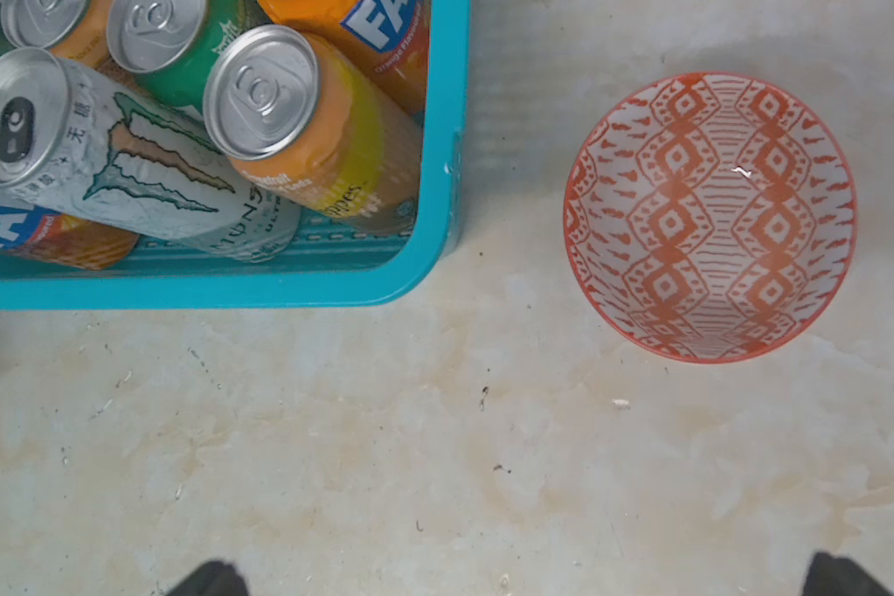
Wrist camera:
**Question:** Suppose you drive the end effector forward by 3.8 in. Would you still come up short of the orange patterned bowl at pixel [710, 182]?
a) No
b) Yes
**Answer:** b

